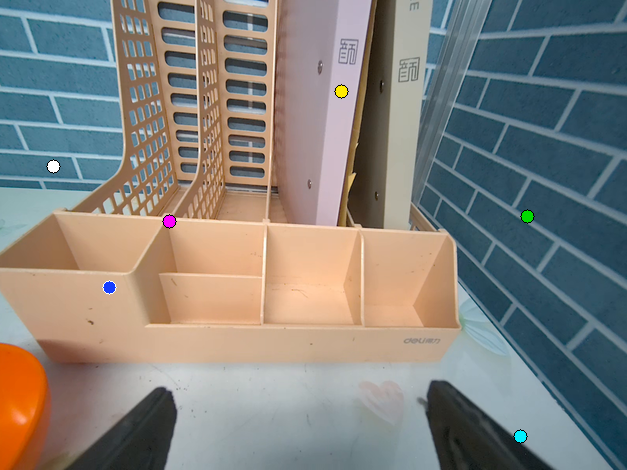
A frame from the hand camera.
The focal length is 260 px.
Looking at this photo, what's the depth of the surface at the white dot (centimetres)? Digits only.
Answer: 41.1
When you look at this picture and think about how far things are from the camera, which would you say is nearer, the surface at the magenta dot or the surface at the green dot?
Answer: surface at the magenta dot
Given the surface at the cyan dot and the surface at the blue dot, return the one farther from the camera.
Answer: surface at the cyan dot
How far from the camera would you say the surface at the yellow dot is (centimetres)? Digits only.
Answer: 18.3
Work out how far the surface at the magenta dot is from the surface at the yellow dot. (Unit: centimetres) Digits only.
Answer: 16.0
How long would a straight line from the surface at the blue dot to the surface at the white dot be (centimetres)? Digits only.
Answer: 42.2
